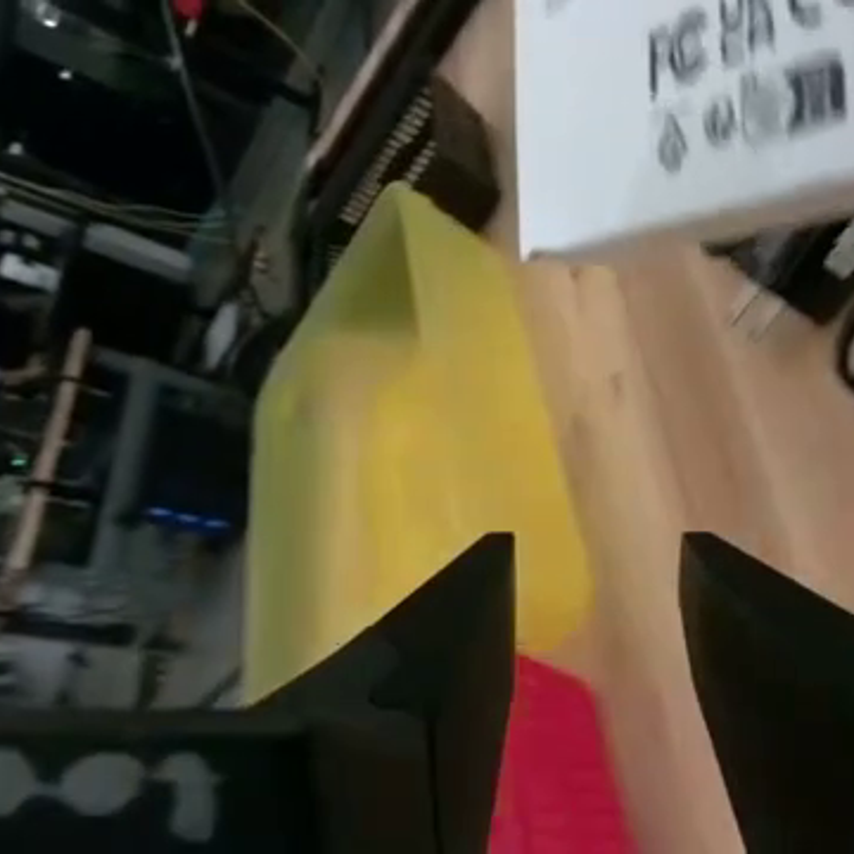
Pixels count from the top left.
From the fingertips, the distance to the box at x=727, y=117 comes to 2.4 inches.
